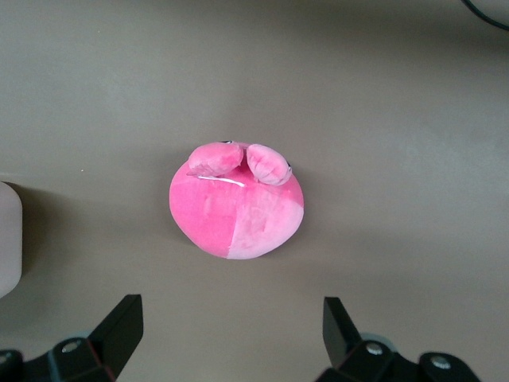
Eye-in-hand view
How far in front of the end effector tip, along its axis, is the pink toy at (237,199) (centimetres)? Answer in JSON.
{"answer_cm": 20.3}

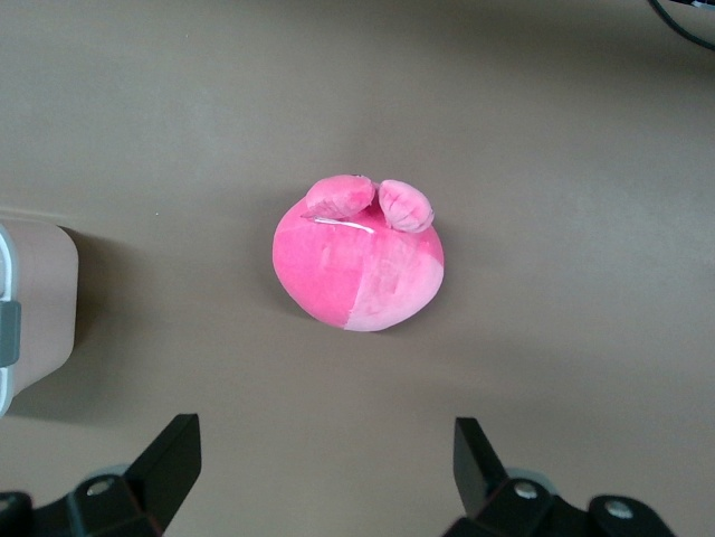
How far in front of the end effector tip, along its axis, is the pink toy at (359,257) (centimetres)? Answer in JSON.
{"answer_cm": 25.1}

